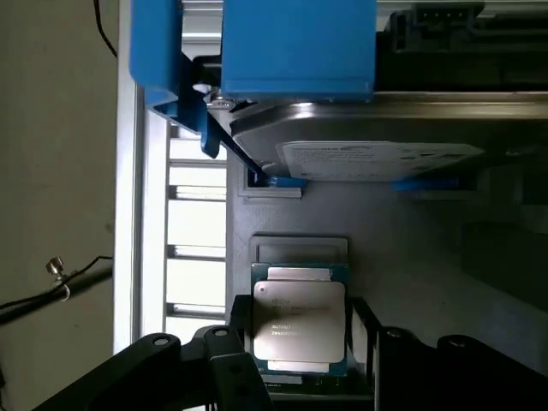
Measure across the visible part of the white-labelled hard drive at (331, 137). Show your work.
Real size ≈ 6.7 cm
Edges: (232, 137), (512, 137)
Size in the image = 512 − 232 = 280 px
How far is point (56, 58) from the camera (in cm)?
111.3
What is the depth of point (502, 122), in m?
0.065
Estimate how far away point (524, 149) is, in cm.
9.2
